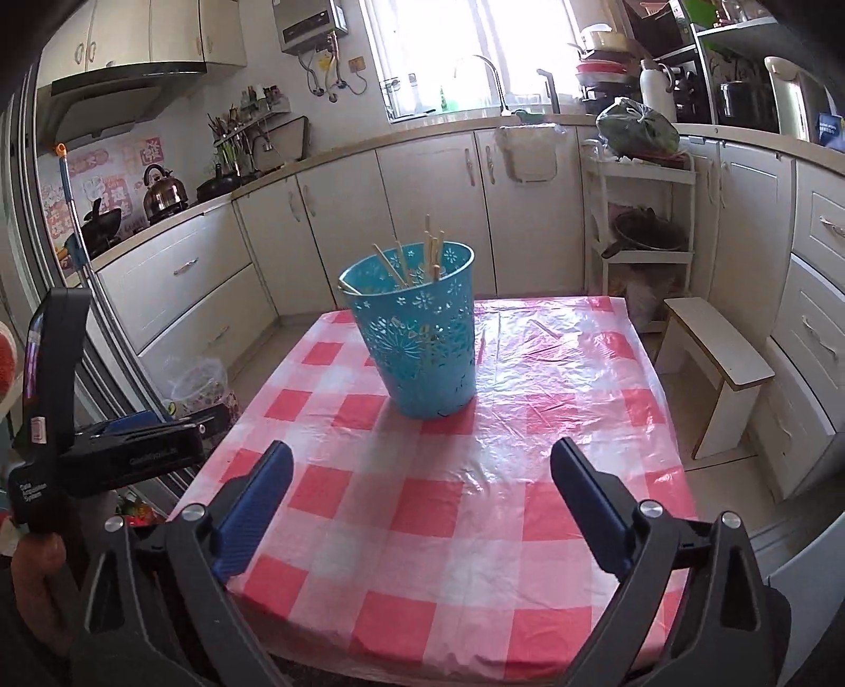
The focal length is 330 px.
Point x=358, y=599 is 0.0 cm above the tabletop.
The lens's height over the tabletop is 24.7 cm.
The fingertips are 14.6 cm off the tabletop.
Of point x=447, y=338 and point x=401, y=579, point x=401, y=579 is lower.
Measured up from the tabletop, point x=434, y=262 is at 13.8 cm.
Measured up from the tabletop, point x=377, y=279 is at 12.9 cm.
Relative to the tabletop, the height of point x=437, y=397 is 2.8 cm.
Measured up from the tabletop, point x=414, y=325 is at 11.9 cm.
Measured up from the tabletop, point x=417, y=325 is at 11.9 cm.
